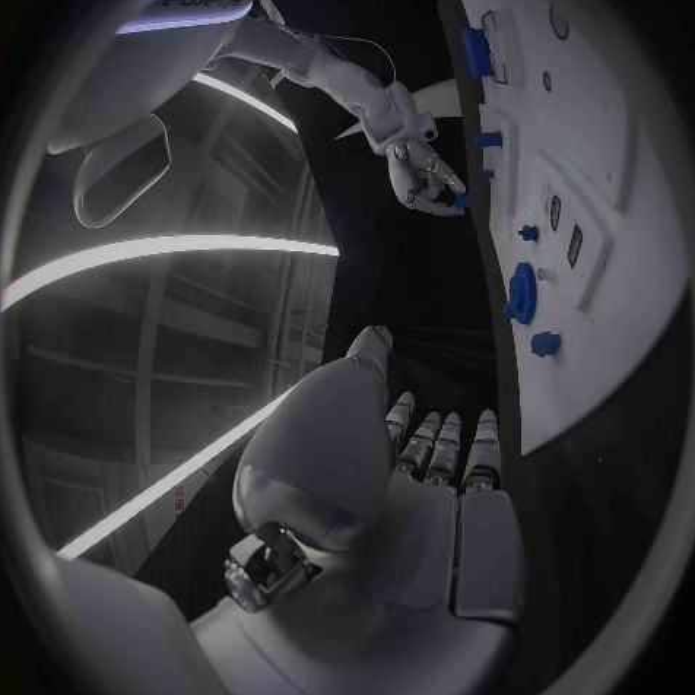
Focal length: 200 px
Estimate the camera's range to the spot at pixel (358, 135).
Somewhere near 98.8 cm.
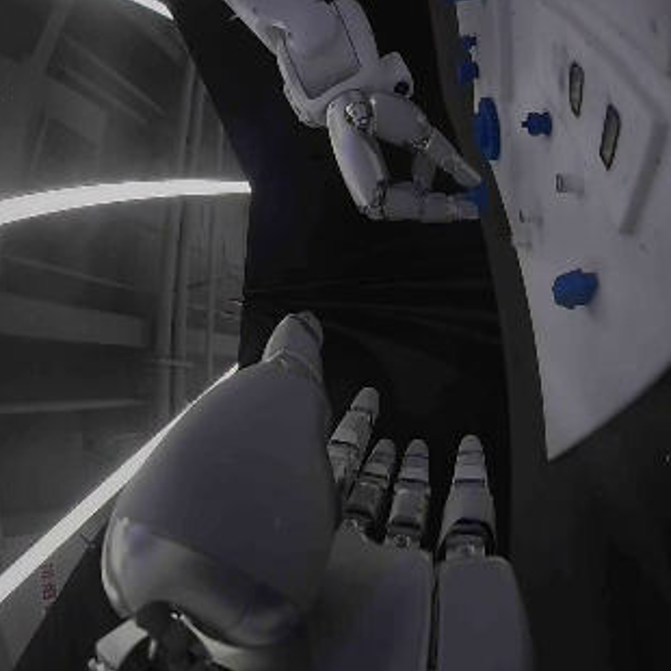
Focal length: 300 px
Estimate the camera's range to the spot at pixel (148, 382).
Somewhere near 203.7 cm.
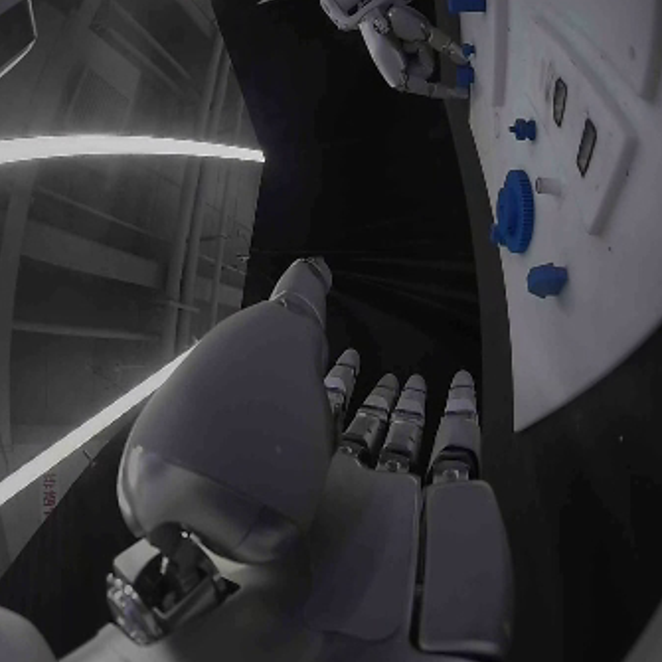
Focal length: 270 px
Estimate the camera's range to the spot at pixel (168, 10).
Somewhere near 158.1 cm.
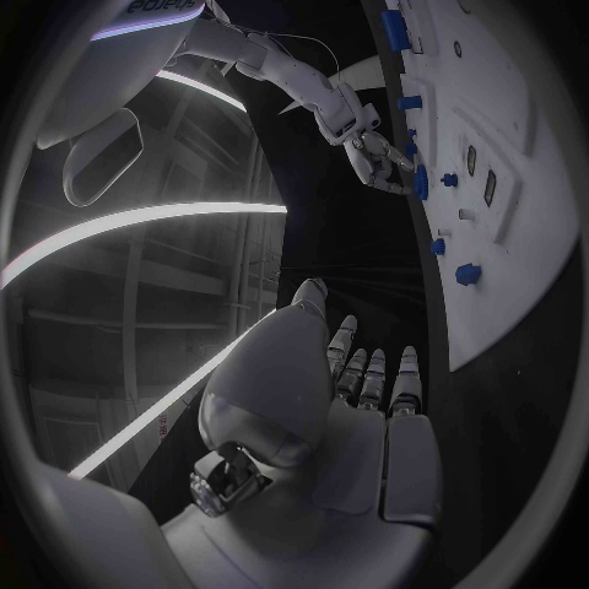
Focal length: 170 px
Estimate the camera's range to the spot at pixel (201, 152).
Somewhere near 194.0 cm.
